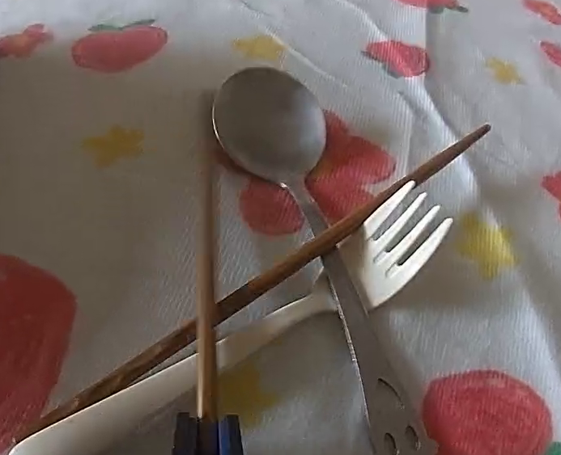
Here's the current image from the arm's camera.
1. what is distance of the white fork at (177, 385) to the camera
127 mm
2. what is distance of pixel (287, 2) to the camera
274 mm
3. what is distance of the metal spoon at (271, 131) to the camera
185 mm
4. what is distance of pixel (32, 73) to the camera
221 mm
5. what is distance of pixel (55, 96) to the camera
209 mm
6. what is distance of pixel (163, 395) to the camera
125 mm
